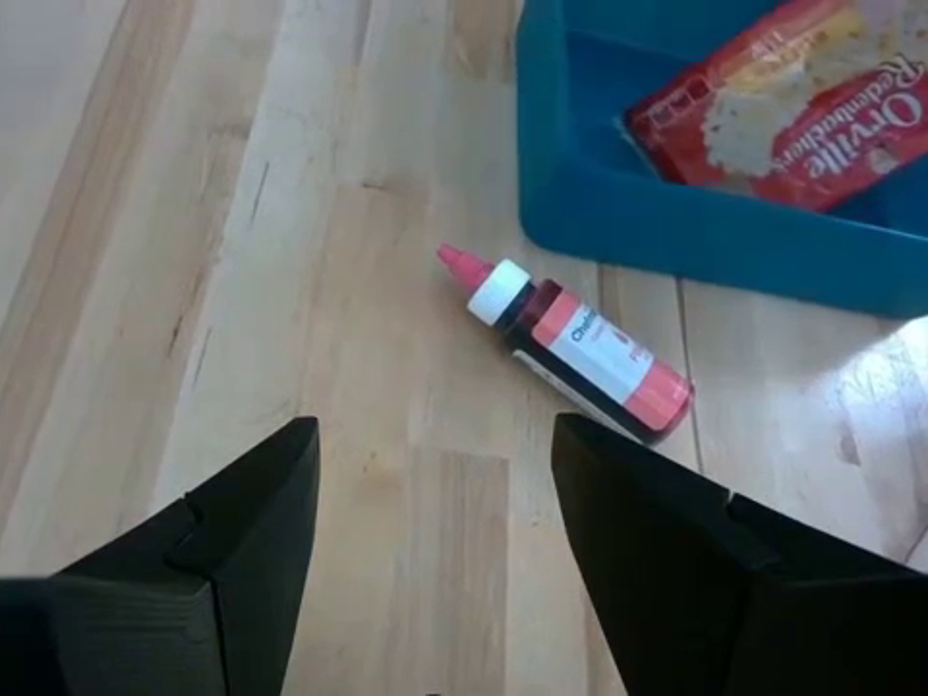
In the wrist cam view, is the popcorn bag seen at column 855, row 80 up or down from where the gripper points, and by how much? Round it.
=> 7 centimetres up
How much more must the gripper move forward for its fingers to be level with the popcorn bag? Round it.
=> About 22 centimetres
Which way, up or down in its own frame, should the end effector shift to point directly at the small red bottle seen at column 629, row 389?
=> Down
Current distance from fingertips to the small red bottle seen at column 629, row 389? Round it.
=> About 16 centimetres
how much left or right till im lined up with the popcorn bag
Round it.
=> 21 centimetres to the right
